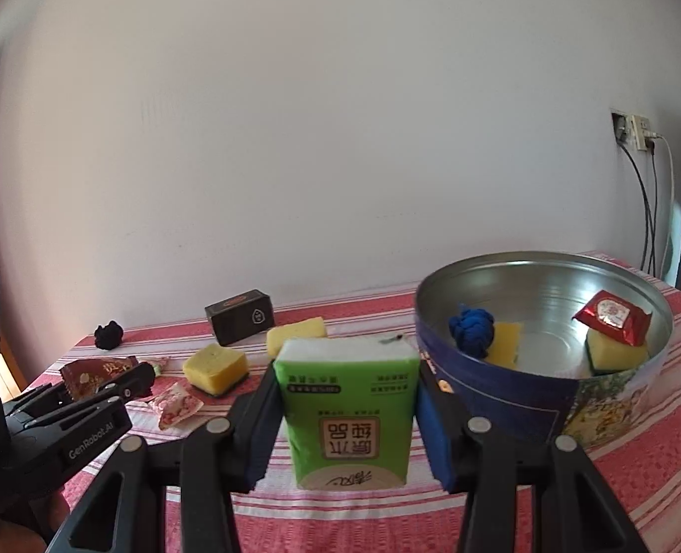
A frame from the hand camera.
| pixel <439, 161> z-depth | 0.43 meters |
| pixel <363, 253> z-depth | 0.48 meters |
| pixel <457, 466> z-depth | 0.06 meters |
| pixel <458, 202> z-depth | 0.45 meters |
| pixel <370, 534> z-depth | 0.12 meters |
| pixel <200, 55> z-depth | 0.37 meters |
